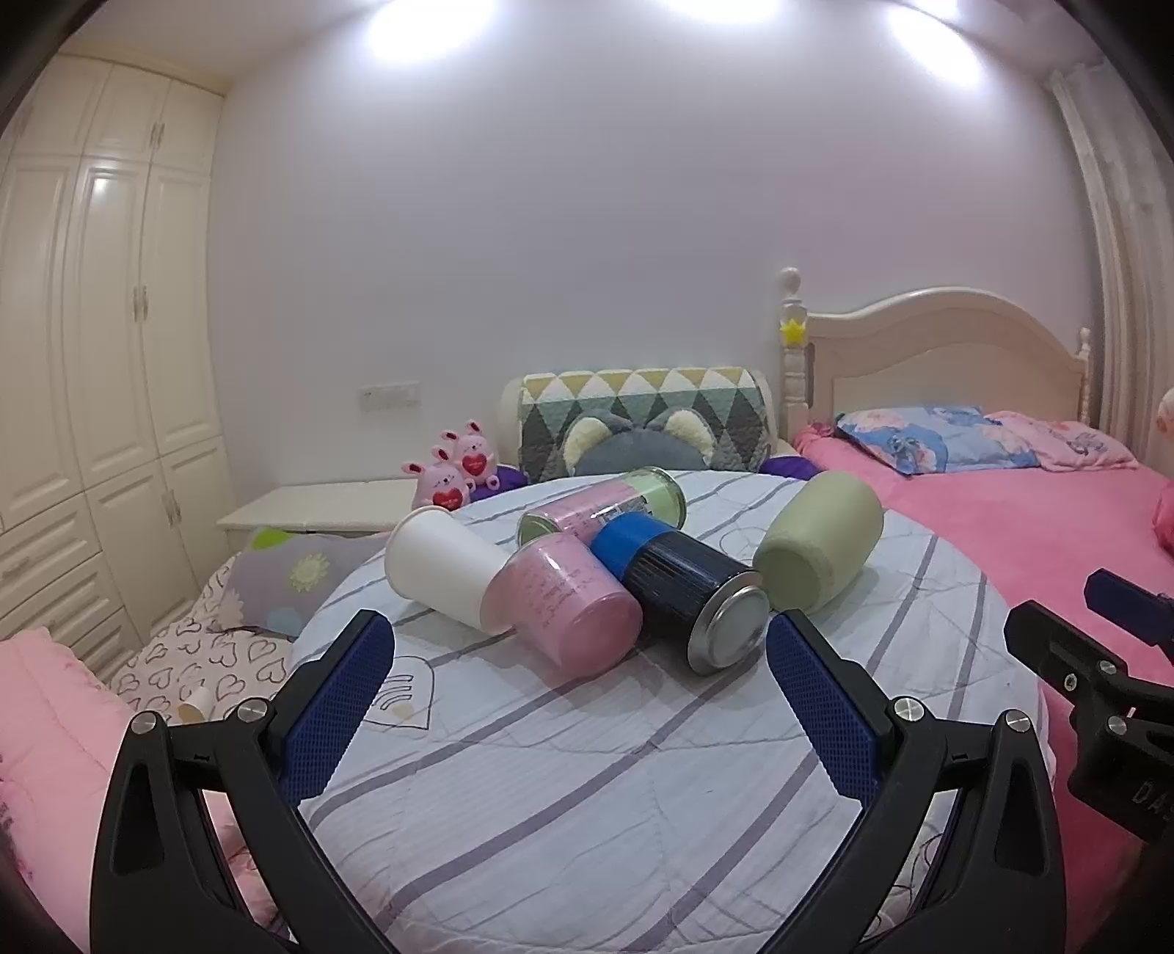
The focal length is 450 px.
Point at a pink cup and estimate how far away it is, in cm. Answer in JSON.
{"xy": [560, 597], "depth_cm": 22.6}
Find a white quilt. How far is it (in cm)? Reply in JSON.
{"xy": [503, 806], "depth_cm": 15.3}
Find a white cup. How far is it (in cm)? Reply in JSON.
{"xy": [438, 564], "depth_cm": 26.9}
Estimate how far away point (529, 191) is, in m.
1.163
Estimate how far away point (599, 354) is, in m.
1.312
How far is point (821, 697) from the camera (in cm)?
7.7
